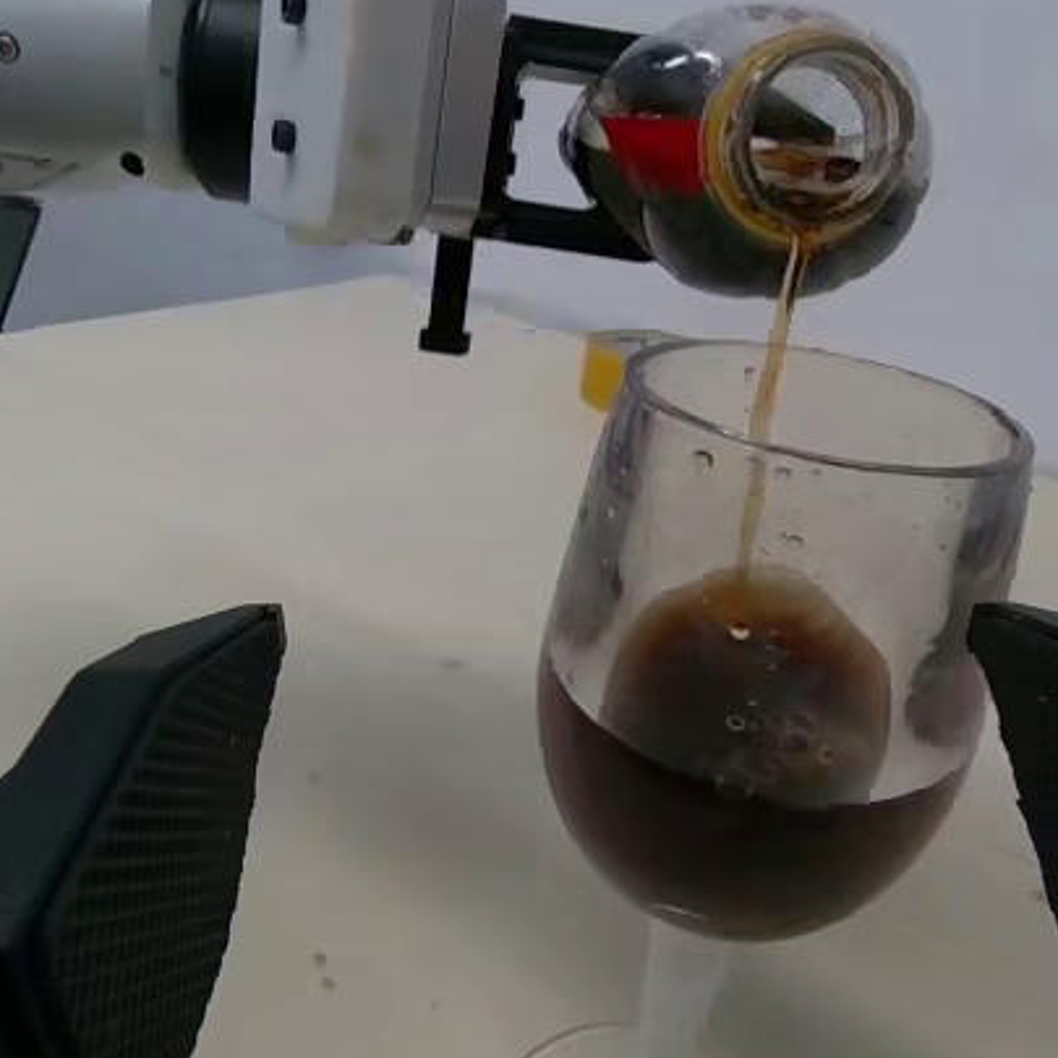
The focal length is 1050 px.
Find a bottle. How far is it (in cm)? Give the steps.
Position in the image: (748, 131)
Opposite edges: (651, 37), (881, 258)
Apparent size = √((881 - 651)² + (258 - 37)²) = 319 px
True size ≈ 5.1 cm
Depth = focal length · true size / apparent size = 1050 · 5.1 / 319 = 16.8 cm
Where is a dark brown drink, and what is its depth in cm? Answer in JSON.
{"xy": [719, 798], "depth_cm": 14.4}
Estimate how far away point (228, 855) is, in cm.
8.5
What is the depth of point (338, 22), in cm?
17.2
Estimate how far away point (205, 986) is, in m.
0.08
